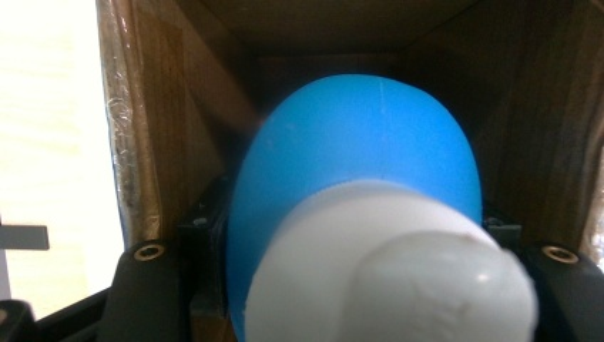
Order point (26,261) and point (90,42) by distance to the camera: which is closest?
point (90,42)
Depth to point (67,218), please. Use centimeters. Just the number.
25.4
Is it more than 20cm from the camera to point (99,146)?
Yep.
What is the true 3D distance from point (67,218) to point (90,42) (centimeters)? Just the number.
14.3
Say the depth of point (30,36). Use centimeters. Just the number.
22.7
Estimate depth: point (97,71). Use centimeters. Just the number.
22.6
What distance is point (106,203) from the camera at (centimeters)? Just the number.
24.7
